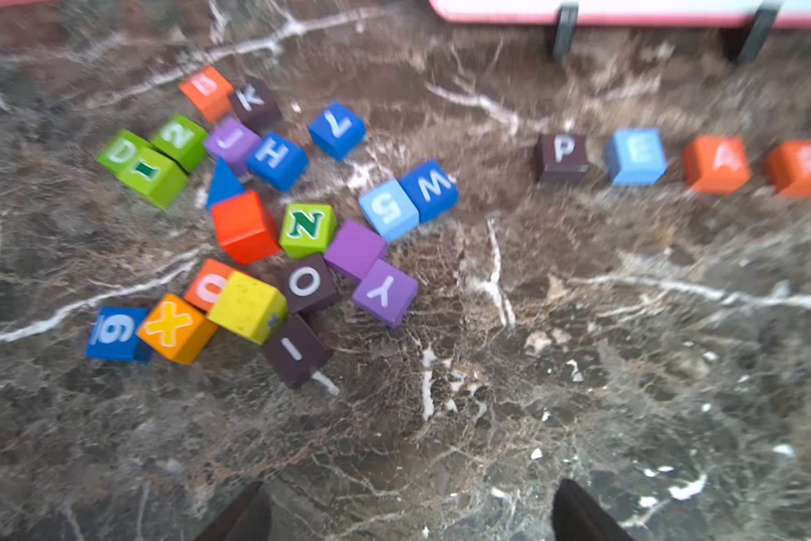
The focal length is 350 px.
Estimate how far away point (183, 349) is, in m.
0.208
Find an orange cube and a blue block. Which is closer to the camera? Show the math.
Orange cube: pixel (801, 165), depth: about 23.2 cm
Blue block: pixel (115, 342), depth: about 21.0 cm
Comparison: 21.0 < 23.2
Closer to the camera: blue block
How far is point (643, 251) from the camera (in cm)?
23.3
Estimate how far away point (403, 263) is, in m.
0.236
